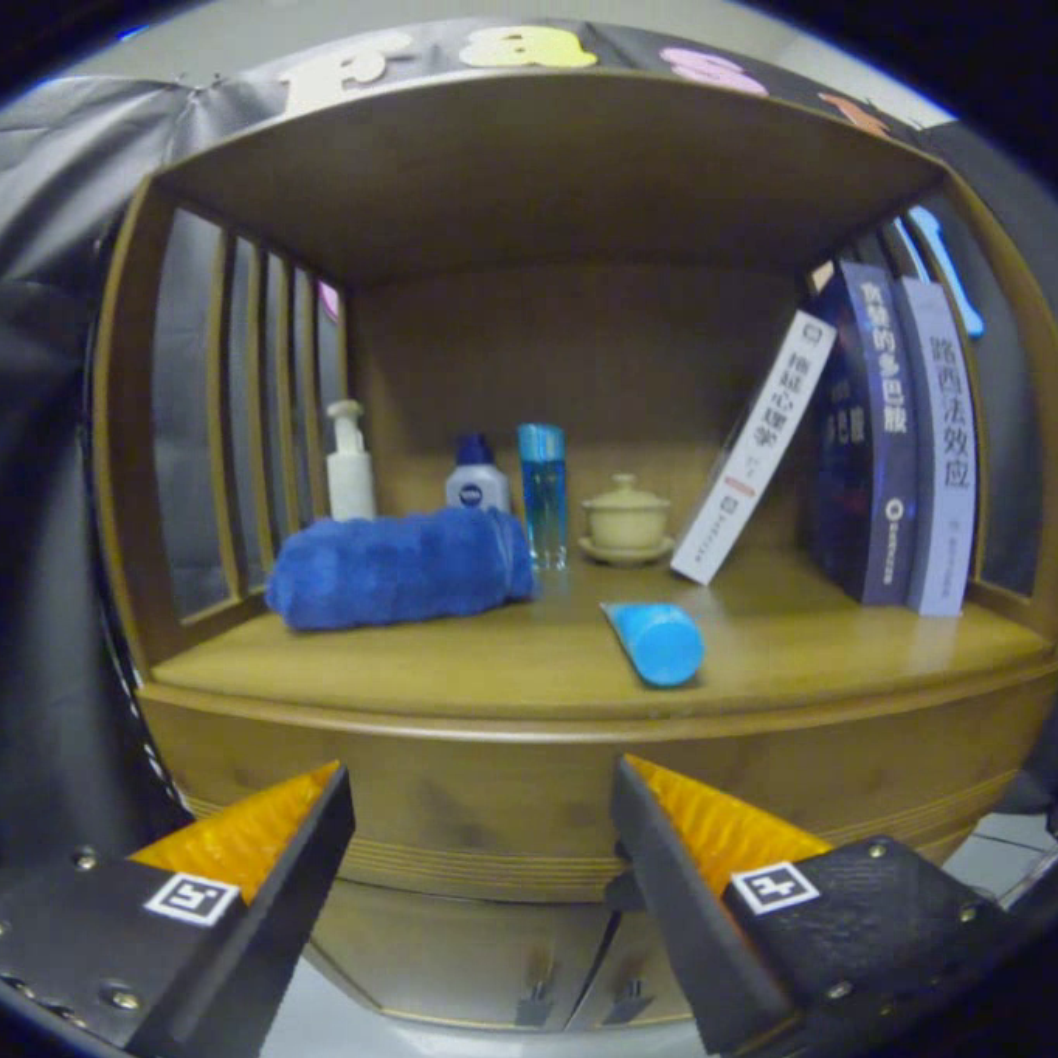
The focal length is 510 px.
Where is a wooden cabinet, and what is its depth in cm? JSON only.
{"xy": [565, 774], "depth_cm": 18.7}
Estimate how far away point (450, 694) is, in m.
0.212
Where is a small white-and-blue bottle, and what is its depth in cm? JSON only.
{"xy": [478, 475], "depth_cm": 46.8}
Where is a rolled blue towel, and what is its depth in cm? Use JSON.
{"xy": [397, 567], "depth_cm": 29.7}
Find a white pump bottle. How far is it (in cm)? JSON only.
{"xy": [346, 463], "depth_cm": 44.9}
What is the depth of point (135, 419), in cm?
22.4
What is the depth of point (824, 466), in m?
0.350
